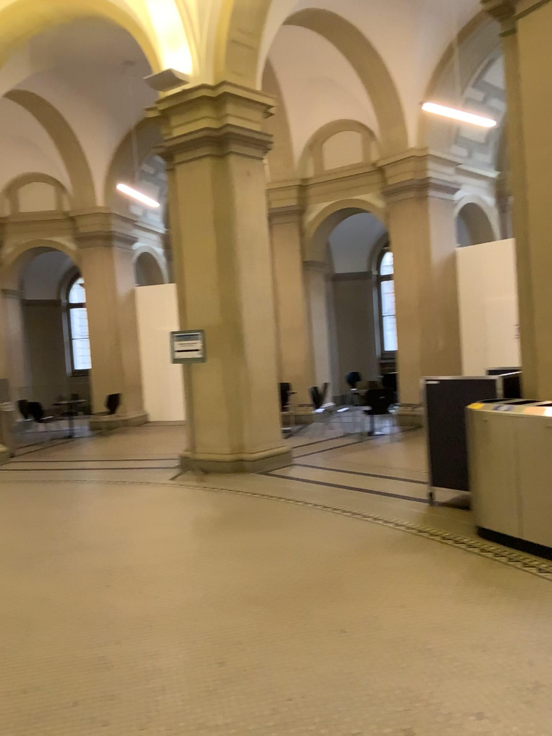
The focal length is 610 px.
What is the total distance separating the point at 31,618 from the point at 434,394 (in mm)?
3288

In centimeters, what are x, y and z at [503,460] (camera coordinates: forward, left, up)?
(426, -157, -65)

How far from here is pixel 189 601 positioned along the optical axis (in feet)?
12.4

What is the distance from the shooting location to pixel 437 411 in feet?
16.3

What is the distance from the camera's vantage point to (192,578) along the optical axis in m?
4.14

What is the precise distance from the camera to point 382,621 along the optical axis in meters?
3.34

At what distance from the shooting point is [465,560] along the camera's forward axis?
4145 mm

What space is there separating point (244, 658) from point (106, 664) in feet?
2.30

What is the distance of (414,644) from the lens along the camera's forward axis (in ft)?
10.1

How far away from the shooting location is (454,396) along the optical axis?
486 centimetres

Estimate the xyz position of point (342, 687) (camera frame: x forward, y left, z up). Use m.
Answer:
(2.75, -0.29, -1.44)

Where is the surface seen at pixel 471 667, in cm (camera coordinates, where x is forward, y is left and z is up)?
(284, -90, -139)

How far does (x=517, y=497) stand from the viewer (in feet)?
13.9

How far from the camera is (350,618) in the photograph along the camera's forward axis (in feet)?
11.2
